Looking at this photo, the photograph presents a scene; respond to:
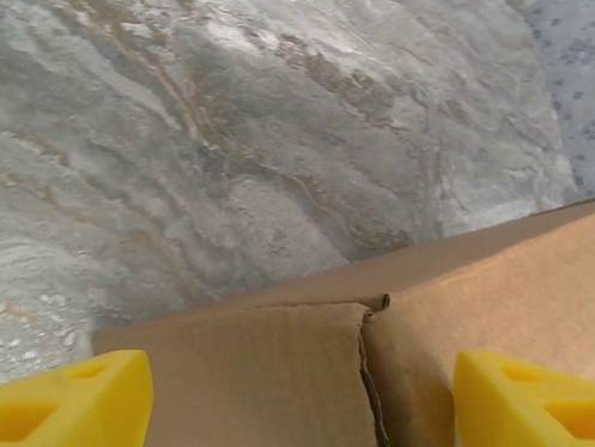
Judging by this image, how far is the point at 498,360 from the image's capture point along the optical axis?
8.4 cm

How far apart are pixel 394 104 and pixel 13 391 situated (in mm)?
364

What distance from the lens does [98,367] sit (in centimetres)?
8.2

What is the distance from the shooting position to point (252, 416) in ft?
0.393

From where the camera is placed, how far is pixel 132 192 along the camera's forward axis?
9.09 inches

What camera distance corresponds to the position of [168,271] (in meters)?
0.235

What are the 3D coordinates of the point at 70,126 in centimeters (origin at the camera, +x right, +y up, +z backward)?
(-10.7, 4.6, -21.7)

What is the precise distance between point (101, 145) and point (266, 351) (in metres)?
0.160

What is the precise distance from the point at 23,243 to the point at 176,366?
0.322ft

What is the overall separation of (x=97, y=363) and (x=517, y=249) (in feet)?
0.361

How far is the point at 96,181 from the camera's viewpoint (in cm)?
22.0

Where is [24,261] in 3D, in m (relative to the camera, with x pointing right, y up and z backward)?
(-0.114, -0.016, -0.195)

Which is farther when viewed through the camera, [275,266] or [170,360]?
[275,266]

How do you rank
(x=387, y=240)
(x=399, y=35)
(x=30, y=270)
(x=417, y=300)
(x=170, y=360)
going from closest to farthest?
1. (x=417, y=300)
2. (x=170, y=360)
3. (x=30, y=270)
4. (x=387, y=240)
5. (x=399, y=35)

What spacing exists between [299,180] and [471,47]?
32.3 centimetres

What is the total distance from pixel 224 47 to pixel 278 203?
0.336ft

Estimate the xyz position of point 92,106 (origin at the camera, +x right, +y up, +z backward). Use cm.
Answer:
(-10.0, 5.7, -22.5)

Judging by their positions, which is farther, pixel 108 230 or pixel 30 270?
pixel 108 230

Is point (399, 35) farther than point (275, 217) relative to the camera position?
Yes

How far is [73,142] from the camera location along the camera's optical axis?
0.217 metres

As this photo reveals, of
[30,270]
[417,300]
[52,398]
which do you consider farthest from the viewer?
[30,270]

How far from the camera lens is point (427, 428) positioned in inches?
3.43

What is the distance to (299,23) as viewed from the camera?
0.334m
